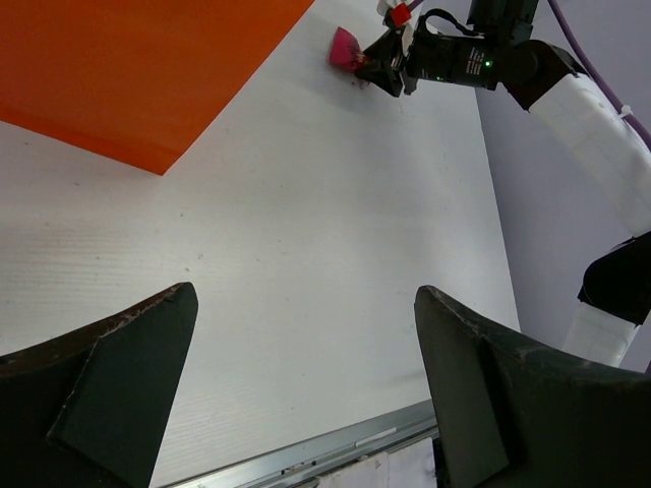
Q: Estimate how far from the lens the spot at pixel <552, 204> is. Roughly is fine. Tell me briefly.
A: Maybe 79 centimeters.
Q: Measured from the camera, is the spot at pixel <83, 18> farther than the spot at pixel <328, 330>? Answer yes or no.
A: No.
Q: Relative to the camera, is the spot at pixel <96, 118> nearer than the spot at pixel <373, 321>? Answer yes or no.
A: Yes.
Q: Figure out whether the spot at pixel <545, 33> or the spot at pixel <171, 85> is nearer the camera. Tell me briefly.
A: The spot at pixel <171, 85> is in front.
